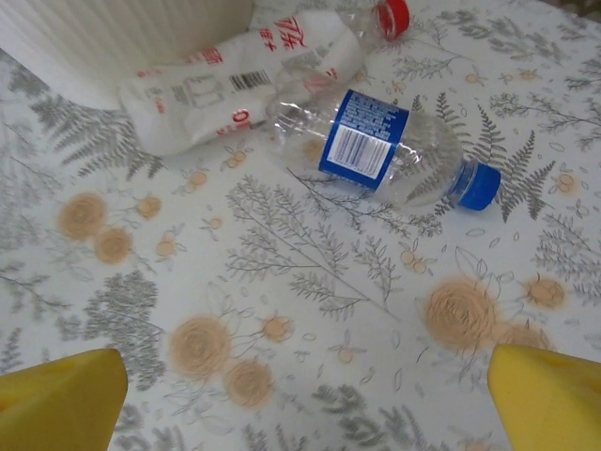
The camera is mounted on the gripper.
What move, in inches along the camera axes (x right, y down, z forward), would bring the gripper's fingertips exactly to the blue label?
(1.5, -3.7, 5.0)

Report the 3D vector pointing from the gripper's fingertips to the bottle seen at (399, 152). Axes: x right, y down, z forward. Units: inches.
(2.2, -3.1, 5.1)

